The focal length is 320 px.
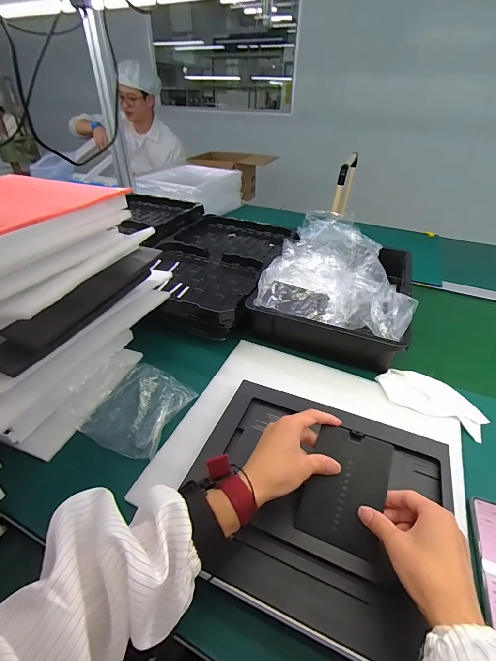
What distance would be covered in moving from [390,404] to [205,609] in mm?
358

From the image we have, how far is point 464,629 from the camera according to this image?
21.2cm

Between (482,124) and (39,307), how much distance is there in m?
2.60

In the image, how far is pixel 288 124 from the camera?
7.039ft

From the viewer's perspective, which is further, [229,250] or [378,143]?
[378,143]

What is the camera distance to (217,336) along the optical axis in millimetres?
624

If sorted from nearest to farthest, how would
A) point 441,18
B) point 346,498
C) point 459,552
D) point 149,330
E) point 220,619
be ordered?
point 459,552
point 220,619
point 346,498
point 149,330
point 441,18

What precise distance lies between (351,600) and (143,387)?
35.6cm

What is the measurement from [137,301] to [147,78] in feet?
5.21

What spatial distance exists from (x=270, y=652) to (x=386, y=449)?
0.22m

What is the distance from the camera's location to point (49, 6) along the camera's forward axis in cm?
67.9

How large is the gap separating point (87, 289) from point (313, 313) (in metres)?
0.36

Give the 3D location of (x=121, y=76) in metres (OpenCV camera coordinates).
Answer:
(-0.580, -1.166, 1.447)

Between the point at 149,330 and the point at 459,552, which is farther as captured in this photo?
the point at 149,330

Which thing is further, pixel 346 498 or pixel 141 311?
pixel 141 311

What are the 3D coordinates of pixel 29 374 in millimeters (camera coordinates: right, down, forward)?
(-282, 57, 409)

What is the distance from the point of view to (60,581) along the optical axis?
214mm

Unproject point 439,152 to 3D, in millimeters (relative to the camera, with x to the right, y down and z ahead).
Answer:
(1246, -1161, 2056)

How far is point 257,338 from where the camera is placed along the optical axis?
62.2 centimetres

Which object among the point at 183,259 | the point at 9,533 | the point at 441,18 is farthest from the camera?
the point at 441,18

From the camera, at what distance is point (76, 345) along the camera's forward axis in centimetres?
45.9

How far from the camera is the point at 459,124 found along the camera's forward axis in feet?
6.45

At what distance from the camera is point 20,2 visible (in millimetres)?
603
